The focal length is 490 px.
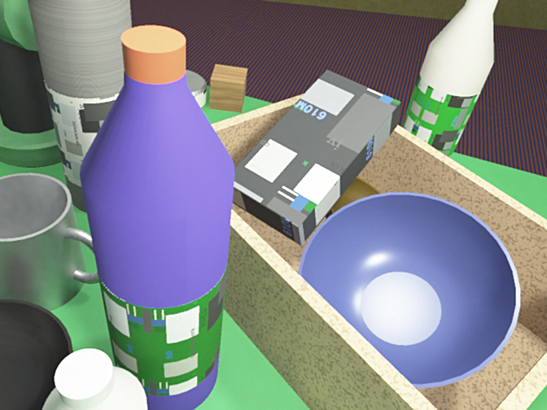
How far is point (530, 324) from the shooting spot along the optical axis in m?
0.518

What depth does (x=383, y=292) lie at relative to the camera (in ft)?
1.592

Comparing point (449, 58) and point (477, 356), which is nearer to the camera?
point (477, 356)

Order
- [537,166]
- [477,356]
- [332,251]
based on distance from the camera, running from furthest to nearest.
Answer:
[537,166]
[332,251]
[477,356]

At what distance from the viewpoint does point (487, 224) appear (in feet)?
1.683

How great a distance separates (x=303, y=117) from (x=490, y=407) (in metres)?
0.325

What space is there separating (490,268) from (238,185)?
241 mm

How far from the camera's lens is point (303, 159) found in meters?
0.468

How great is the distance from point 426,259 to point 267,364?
0.612 ft

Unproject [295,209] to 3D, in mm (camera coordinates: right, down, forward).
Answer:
(20, 4, 440)

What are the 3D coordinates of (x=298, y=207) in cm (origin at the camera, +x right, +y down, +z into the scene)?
(2.2, 0.3, 44.1)

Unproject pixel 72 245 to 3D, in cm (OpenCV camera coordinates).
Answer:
(-18.6, 3.7, 45.6)

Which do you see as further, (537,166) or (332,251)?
(537,166)

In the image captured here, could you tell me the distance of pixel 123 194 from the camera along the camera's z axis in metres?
0.254

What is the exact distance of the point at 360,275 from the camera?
1.629 feet

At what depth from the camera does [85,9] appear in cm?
42.2

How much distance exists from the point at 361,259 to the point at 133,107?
31.7 centimetres

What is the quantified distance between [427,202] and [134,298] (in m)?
0.294

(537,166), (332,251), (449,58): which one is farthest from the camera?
(537,166)

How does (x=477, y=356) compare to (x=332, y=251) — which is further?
(x=332, y=251)

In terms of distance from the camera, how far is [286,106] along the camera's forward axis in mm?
573

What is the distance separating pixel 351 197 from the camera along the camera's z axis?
57.7cm

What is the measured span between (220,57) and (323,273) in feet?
8.027
